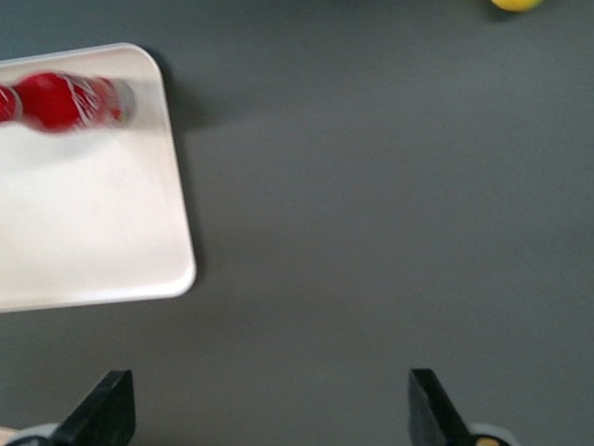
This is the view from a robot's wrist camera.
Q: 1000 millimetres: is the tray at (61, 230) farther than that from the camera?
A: No
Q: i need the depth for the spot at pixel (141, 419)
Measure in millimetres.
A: 552 millimetres
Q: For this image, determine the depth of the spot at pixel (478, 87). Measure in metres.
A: 0.446 metres
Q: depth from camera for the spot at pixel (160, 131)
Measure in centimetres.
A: 48.1 centimetres
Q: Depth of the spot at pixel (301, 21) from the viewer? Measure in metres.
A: 0.448 metres
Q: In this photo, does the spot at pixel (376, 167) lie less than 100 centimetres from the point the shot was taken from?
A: Yes
